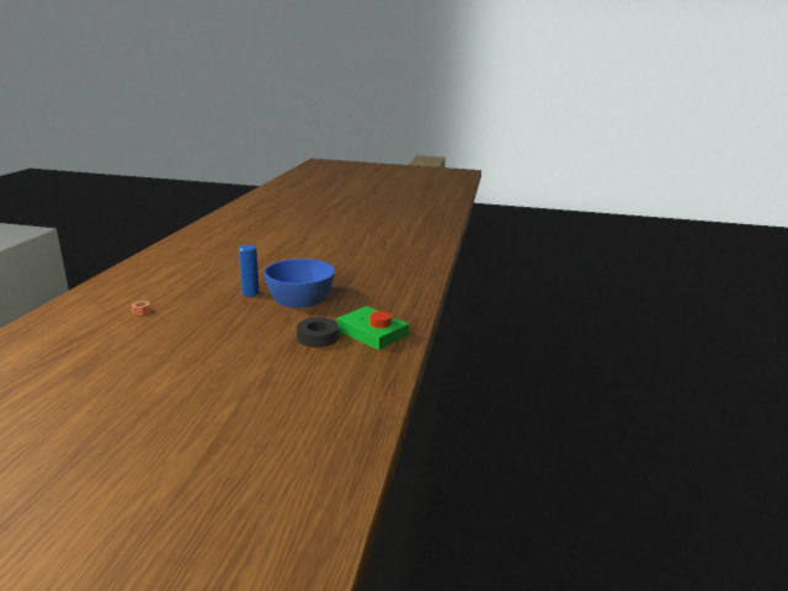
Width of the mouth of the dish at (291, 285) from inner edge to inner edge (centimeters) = 11.3
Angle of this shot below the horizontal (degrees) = 23
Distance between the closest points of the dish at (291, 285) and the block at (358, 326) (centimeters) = 8.2
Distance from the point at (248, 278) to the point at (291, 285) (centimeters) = 9.9
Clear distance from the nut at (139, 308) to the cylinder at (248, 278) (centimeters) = 15.2
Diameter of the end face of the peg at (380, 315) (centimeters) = 3.3
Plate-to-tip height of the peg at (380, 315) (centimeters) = 1.3
